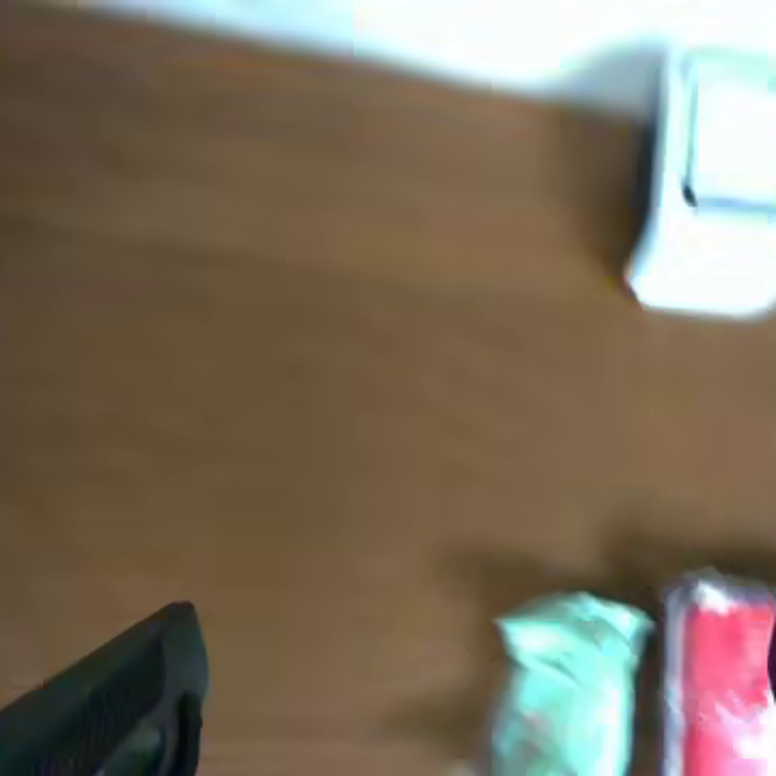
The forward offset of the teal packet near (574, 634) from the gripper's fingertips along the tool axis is 5.6 inches.
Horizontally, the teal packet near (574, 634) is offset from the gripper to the right.
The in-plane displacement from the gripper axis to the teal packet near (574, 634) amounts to 1.3 inches to the right and 5.7 inches down.
